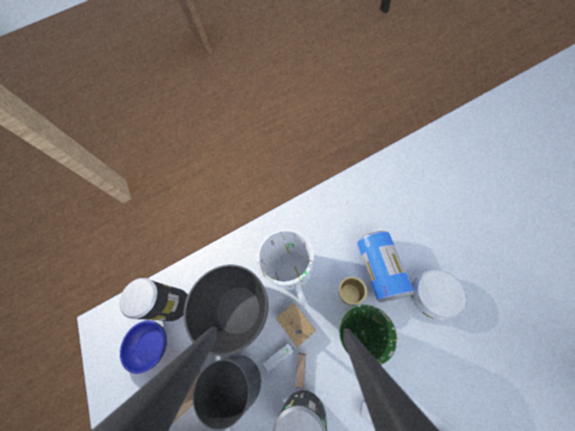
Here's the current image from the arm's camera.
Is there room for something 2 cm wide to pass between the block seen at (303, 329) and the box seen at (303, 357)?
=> no
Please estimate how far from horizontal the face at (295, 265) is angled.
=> ~0 deg
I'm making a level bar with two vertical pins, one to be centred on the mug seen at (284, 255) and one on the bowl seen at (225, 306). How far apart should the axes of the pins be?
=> ~14 cm
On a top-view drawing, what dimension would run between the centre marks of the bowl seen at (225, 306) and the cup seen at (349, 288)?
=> ~23 cm
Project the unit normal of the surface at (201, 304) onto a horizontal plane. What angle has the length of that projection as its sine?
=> ~67 deg
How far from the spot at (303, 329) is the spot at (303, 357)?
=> ~5 cm
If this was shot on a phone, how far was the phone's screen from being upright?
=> ~64 deg
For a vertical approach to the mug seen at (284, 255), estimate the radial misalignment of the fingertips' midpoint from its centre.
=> ~12 cm
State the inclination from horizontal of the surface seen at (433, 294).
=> ~0 deg
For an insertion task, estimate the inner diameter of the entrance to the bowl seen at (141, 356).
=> ~8 cm
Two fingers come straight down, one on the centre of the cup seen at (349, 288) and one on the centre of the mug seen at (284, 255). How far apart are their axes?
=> ~13 cm
